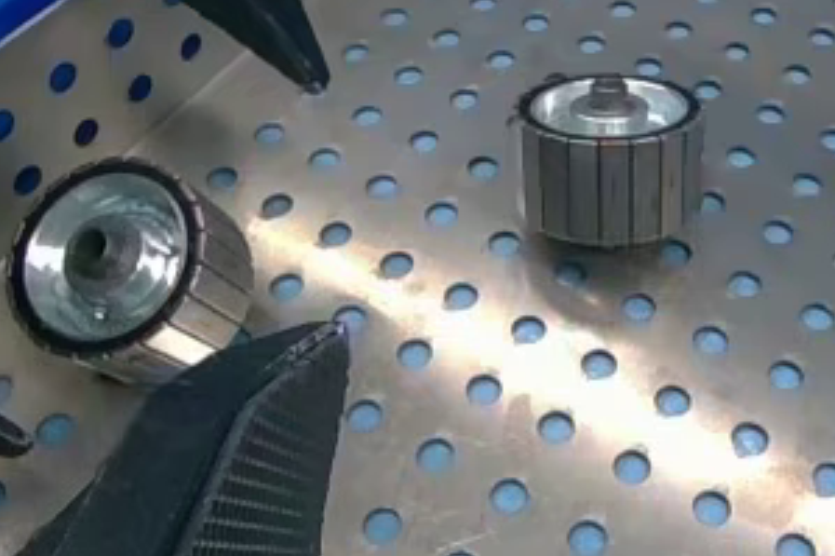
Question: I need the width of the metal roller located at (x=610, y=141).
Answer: 37 mm

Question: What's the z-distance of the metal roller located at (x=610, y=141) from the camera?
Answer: 209 mm

